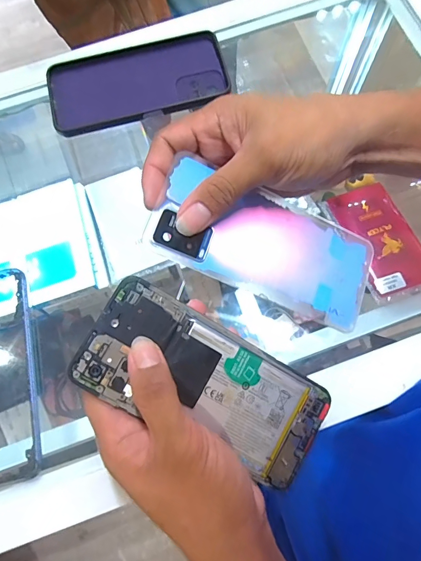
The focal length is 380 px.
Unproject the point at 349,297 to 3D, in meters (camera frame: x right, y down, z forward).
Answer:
(0.100, 0.012, 0.270)

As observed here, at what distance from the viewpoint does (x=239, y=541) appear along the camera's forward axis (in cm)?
19.1

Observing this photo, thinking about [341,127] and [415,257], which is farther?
[415,257]

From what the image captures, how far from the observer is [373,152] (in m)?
0.248

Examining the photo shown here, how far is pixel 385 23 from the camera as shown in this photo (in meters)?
0.426

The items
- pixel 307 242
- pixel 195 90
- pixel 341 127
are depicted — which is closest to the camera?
pixel 341 127

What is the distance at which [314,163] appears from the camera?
0.729 feet

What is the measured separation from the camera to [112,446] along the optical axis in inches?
8.43

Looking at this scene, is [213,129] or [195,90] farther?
[195,90]

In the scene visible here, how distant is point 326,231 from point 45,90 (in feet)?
0.981

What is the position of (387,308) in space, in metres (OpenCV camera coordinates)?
(0.232, 0.037, 0.495)

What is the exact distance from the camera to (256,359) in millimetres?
242

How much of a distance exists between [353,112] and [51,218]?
428mm

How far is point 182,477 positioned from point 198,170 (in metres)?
0.183

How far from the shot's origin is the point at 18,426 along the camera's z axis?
725mm

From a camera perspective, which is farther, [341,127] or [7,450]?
[7,450]

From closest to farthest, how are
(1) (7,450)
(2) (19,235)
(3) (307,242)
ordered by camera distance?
(3) (307,242) → (1) (7,450) → (2) (19,235)

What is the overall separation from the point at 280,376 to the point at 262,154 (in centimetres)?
13.8

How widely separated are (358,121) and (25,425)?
2.560 ft

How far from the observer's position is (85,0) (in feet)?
1.868

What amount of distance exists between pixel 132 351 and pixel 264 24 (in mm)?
355

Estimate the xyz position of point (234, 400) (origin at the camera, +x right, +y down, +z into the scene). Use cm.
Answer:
(1.5, 7.6, 23.7)

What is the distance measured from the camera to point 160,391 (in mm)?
201
